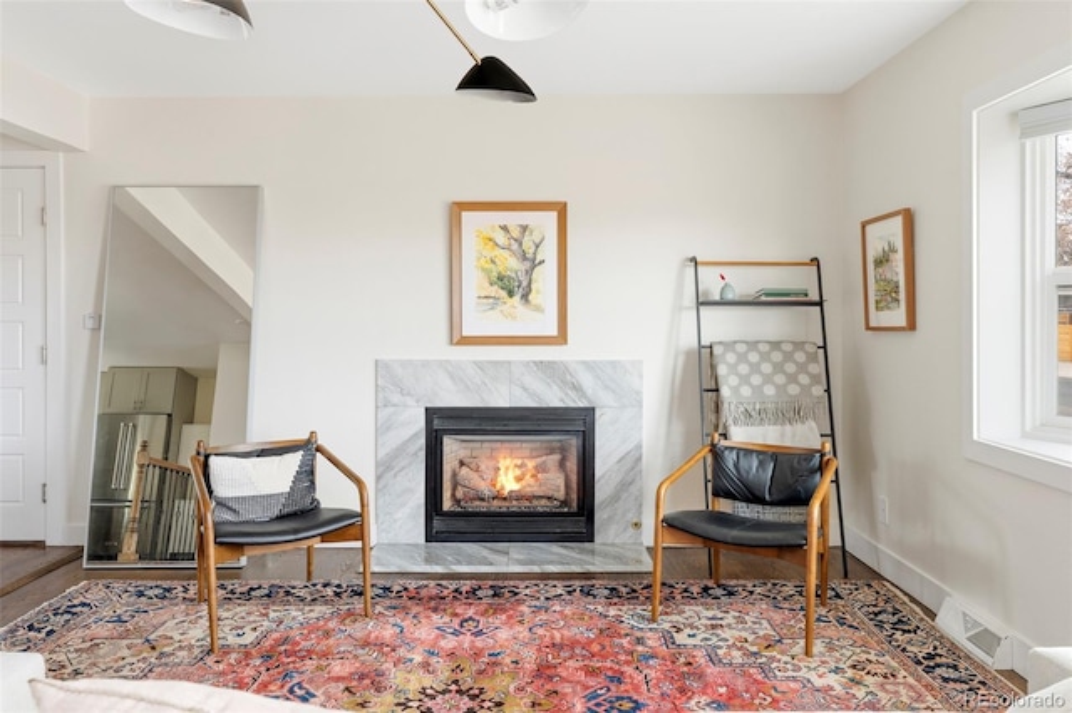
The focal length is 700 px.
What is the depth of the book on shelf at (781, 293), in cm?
390.6
